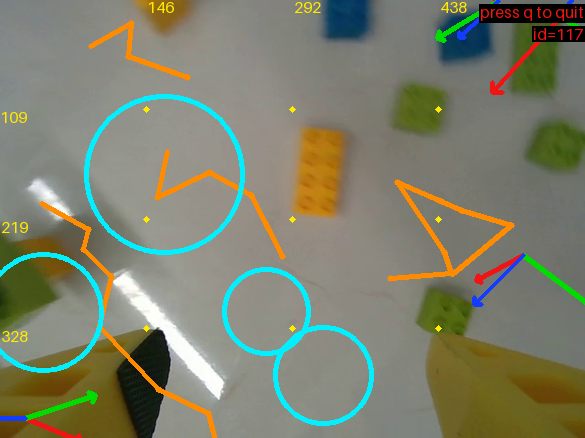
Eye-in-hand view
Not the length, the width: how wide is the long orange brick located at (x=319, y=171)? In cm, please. 3.3
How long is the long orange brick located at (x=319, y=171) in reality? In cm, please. 6.4
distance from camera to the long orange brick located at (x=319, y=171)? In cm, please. 26.2
